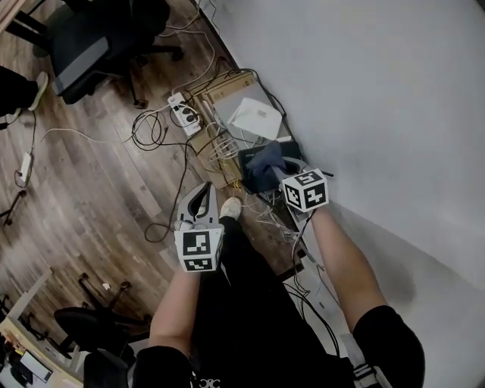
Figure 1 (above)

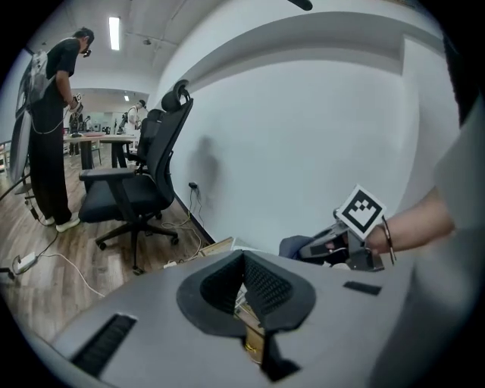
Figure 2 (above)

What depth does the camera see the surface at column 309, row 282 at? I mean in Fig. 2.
51 millimeters.

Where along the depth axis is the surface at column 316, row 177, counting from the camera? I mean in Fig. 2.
398 millimeters.

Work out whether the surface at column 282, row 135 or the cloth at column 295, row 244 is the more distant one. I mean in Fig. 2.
The surface at column 282, row 135.

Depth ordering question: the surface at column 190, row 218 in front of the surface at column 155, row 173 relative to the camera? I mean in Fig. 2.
No.

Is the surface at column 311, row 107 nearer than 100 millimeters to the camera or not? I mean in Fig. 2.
No.

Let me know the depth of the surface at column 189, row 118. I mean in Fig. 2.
1081 millimeters.

